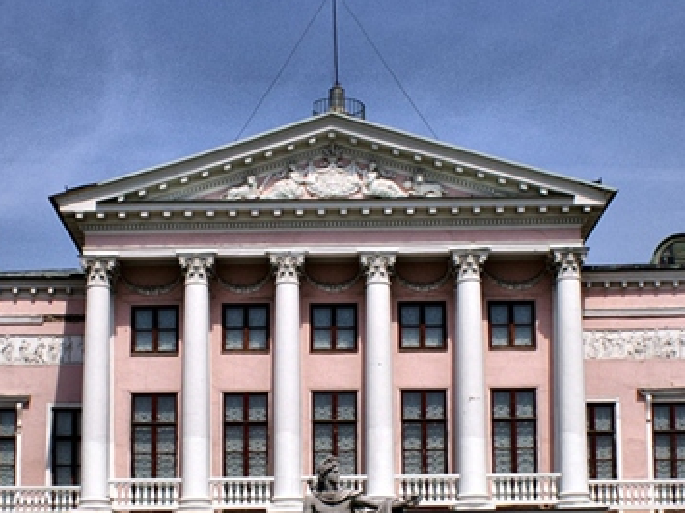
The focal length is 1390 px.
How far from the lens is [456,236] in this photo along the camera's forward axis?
1508 inches

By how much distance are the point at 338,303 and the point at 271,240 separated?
2736mm

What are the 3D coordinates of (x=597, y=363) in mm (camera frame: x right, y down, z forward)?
(7296, 3075, 39908)

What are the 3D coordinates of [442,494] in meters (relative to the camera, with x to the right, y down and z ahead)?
(2.69, 6.39, 37.05)

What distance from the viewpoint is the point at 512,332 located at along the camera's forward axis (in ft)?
128

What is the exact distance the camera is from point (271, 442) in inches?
1499

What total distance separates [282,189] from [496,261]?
624 centimetres

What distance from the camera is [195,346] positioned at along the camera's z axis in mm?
37476

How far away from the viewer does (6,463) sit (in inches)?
1558

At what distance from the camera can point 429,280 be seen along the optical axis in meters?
39.2

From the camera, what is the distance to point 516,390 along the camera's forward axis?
38635 mm

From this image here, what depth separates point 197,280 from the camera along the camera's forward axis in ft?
124

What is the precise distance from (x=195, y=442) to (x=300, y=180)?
7.76 metres

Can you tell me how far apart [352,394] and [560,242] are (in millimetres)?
7086

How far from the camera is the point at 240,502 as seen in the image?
3679 centimetres

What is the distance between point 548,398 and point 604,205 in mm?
5483

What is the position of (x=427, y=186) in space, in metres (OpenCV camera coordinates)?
(2.33, -1.91, 38.55)

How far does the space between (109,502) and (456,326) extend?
1051 centimetres
